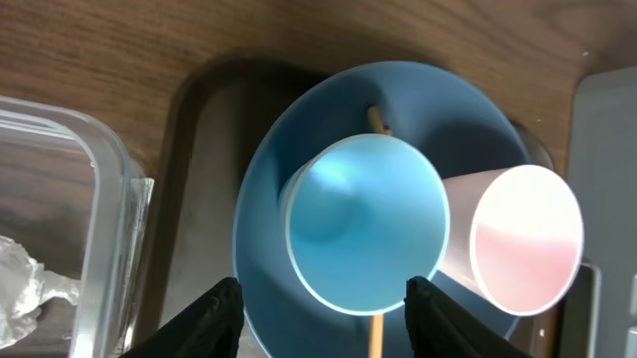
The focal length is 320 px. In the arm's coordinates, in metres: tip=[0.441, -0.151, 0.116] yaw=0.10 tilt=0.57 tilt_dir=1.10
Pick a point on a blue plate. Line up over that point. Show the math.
Blue plate: at (261, 224)
Going straight down, the gripper lands at: (287, 263)
Gap right in the picture ≈ 0.000 m
Gap up in the picture ≈ 0.008 m
Picture right, in the arm's axes = (cos(yaw), sin(yaw)) = (cos(0.10), sin(0.10)) = (0.995, 0.100)
Picture up, in the arm's axes = (-sin(yaw), cos(yaw)) = (-0.100, 0.995)
Move = gap right × picture right + gap up × picture up = 0.000 × (0.995, 0.100) + 0.008 × (-0.100, 0.995) = (-0.001, 0.008) m
New position = tip + move = (0.441, -0.151) + (-0.001, 0.008) = (0.440, -0.143) m
Length of the move = √((-0.001)² + 0.008²) = 0.008 m
Lined up before moving (within 0.02 m)? 0.008 < 0.02, so yes
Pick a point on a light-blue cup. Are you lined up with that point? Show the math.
Light-blue cup: at (363, 219)
Going straight down, the gripper lands at: (287, 263)
Gap right in the picture ≈ 0.064 m
Gap up in the picture ≈ 0.010 m
Picture right, in the arm's axes = (cos(yaw), sin(yaw)) = (cos(0.10), sin(0.10)) = (0.995, 0.100)
Picture up, in the arm's axes = (-sin(yaw), cos(yaw)) = (-0.100, 0.995)
Move = gap right × picture right + gap up × picture up = 0.064 × (0.995, 0.100) + 0.010 × (-0.100, 0.995) = (0.063, 0.016) m
New position = tip + move = (0.441, -0.151) + (0.063, 0.016) = (0.504, -0.135) m
Length of the move = √(0.063² + 0.016²) = 0.065 m
Lined up (within 0.02 m)? 0.065 ≥ 0.02, so no
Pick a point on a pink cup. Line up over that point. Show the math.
Pink cup: at (522, 239)
Going straight down, the gripper lands at: (287, 263)
Gap right in the picture ≈ 0.136 m
Gap up in the picture ≈ 0.002 m
Picture right, in the arm's axes = (cos(yaw), sin(yaw)) = (cos(0.10), sin(0.10)) = (0.995, 0.100)
Picture up, in the arm's axes = (-sin(yaw), cos(yaw)) = (-0.100, 0.995)
Move = gap right × picture right + gap up × picture up = 0.136 × (0.995, 0.100) + 0.002 × (-0.100, 0.995) = (0.135, 0.016) m
New position = tip + move = (0.441, -0.151) + (0.135, 0.016) = (0.576, -0.135) m
Length of the move = √(0.135² + 0.016²) = 0.136 m
Lined up before moving (within 0.02 m)? 0.136 ≥ 0.02, so no
